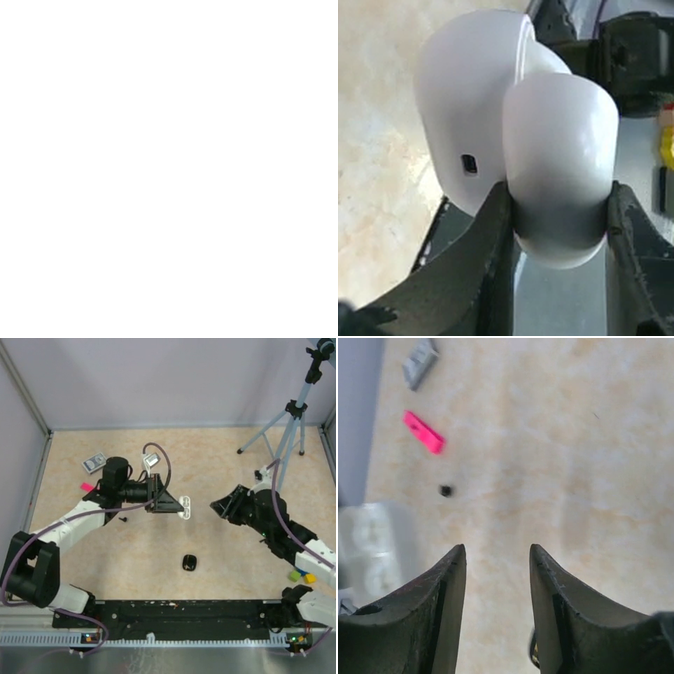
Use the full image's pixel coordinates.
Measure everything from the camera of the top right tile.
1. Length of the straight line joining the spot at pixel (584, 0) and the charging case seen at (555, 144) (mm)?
621 mm
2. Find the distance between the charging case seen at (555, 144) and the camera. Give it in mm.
117 mm
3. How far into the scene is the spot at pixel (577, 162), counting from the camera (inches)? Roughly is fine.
5 in
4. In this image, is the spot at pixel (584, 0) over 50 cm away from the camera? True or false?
true
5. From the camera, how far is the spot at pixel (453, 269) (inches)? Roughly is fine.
4 in
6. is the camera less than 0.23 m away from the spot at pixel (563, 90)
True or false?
true
